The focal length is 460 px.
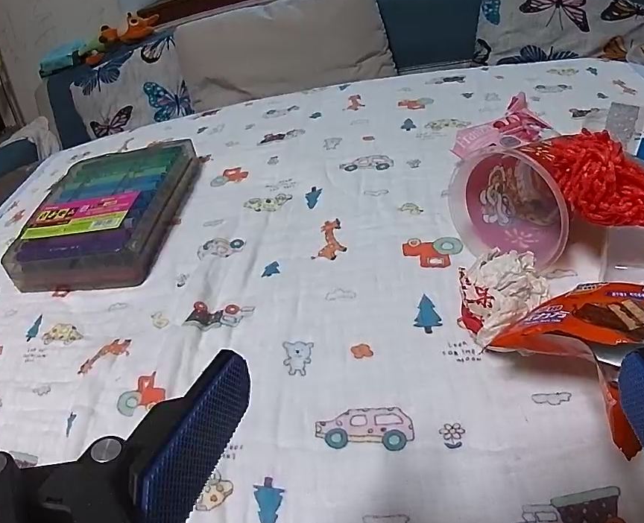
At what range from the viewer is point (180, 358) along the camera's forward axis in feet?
1.033

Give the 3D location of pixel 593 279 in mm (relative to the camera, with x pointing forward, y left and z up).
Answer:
(276, -185, -15)

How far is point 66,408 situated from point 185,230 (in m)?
0.213

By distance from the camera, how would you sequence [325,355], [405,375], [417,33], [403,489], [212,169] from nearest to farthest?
[403,489]
[405,375]
[325,355]
[212,169]
[417,33]

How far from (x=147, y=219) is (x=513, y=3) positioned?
1.159 metres

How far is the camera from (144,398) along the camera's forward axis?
29.2 cm

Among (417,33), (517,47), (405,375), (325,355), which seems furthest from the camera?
(417,33)

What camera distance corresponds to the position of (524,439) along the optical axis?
0.212 m

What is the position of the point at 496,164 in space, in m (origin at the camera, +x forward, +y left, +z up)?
(0.316, -0.127, 0.072)

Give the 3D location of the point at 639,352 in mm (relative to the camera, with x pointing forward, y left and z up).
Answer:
(91, -75, -24)

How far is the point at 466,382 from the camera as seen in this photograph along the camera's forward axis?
9.80 inches

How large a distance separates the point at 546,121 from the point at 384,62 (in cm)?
84.0

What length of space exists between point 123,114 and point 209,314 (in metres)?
1.206

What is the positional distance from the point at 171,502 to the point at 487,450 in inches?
7.33

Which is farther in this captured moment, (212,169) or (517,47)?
(517,47)

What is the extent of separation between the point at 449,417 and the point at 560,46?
1211mm

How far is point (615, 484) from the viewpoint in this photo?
0.176 meters

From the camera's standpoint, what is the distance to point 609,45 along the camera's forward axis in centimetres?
100.9

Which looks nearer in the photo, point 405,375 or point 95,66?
point 405,375

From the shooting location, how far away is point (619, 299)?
0.181 metres

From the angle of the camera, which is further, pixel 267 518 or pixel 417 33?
pixel 417 33

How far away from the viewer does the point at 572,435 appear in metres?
0.204

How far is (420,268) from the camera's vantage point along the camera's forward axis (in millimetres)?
328
